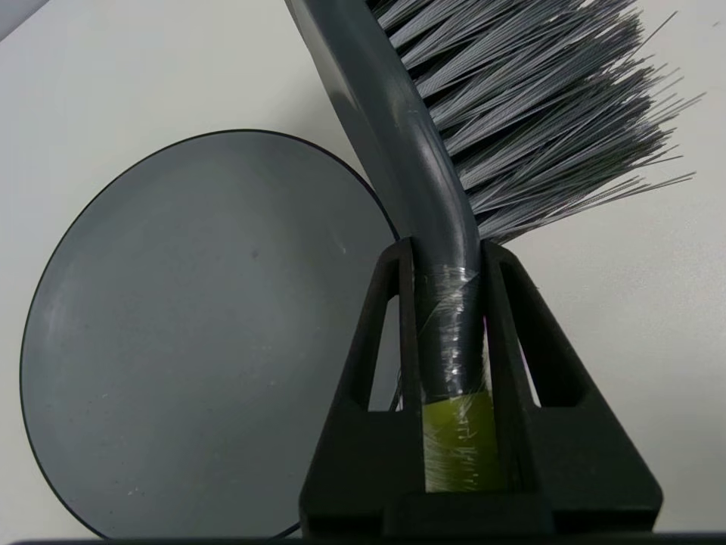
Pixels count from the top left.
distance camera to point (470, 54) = 12.6cm
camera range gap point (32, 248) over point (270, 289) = 7.5cm
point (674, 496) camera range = 19.7cm
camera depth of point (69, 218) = 35.2cm
